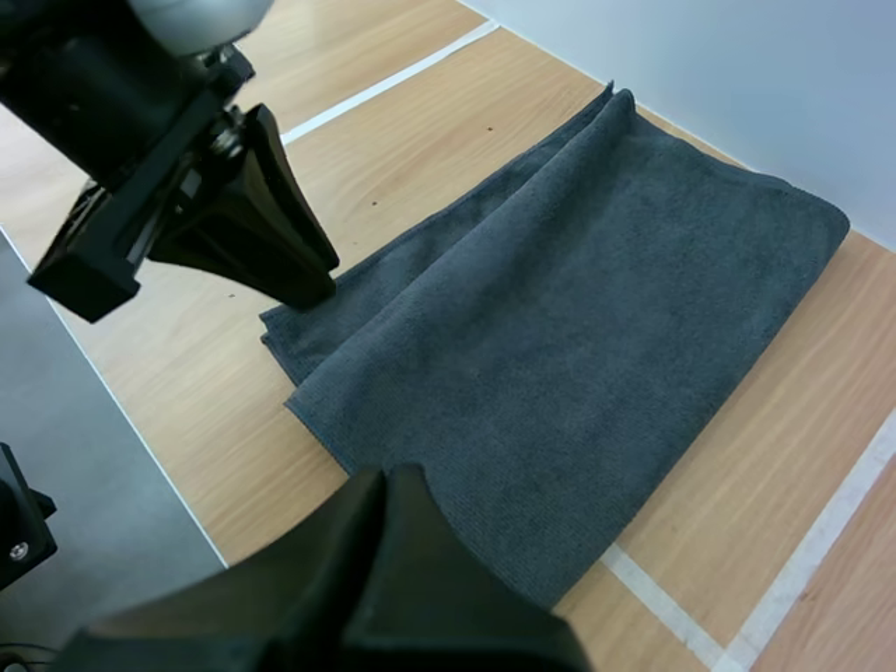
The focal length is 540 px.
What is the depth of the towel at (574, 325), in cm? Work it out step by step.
Physical size ≈ 21.7 cm
Edge pixels: (434, 216), (703, 426)
Size in the image = sqrt((703 - 434)^2 + (426 - 216)^2) = 341 px
Distance from the camera = focal length * physical size / size in the image = 540 * 21.7 / 341 = 34.4 cm
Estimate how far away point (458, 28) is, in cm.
50.9
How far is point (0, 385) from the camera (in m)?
1.118
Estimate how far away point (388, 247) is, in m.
0.360
